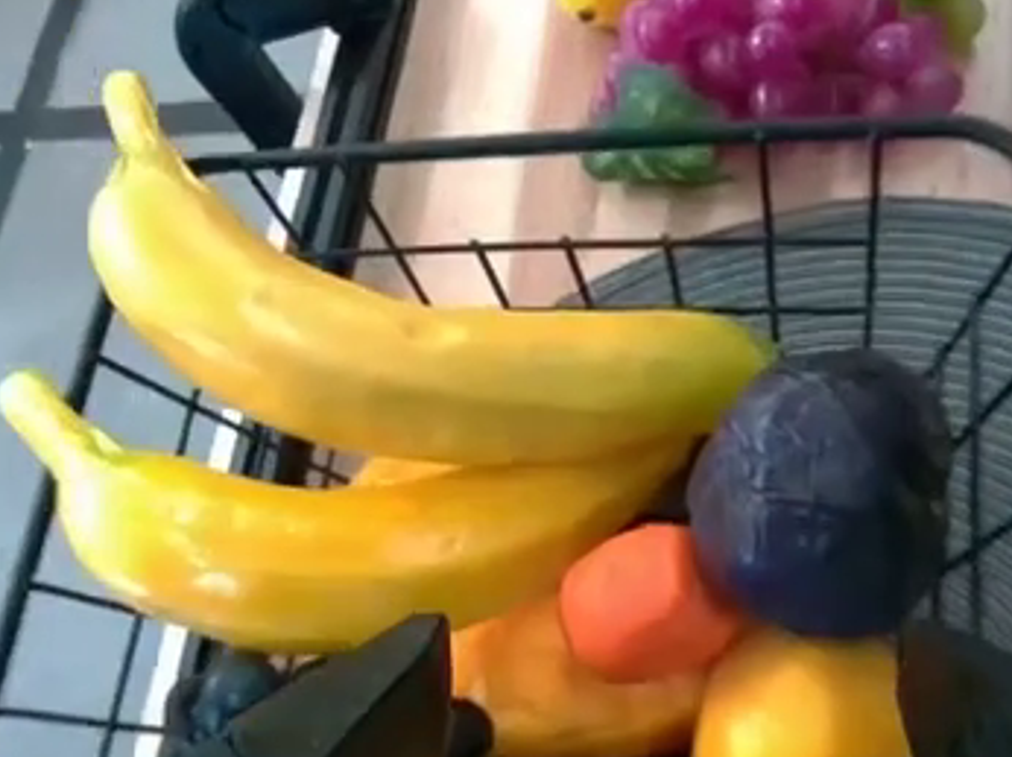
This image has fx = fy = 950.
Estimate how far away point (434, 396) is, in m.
0.216
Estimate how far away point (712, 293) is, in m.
0.326
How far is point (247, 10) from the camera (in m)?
0.381
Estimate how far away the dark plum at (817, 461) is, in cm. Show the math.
Actual size ≈ 5.8 cm
Opposite edges: (817, 355), (817, 635)
Size in pixels = 635 - 355 = 280 px
Depth = focal length * actual size / size in pixels = 950 * 5.8 / 280 = 19.7 cm
